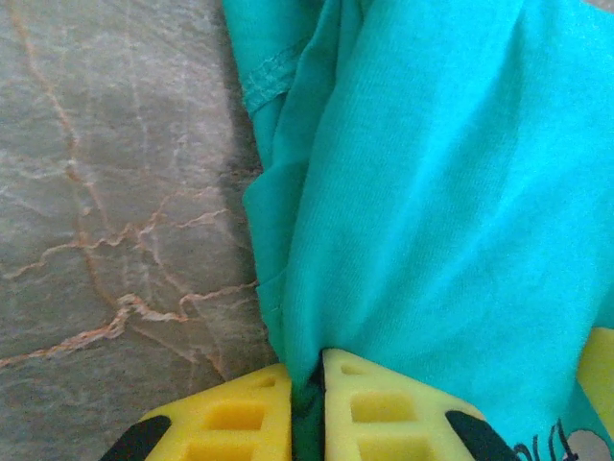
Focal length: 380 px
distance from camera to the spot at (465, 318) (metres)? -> 0.102 m.
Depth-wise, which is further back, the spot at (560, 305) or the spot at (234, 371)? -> The spot at (560, 305).
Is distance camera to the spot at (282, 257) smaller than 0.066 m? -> Nope.
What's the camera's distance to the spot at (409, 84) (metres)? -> 0.076 m.
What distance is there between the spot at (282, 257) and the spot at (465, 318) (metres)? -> 0.055 m.
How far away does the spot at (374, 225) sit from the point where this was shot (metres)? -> 0.082 m.
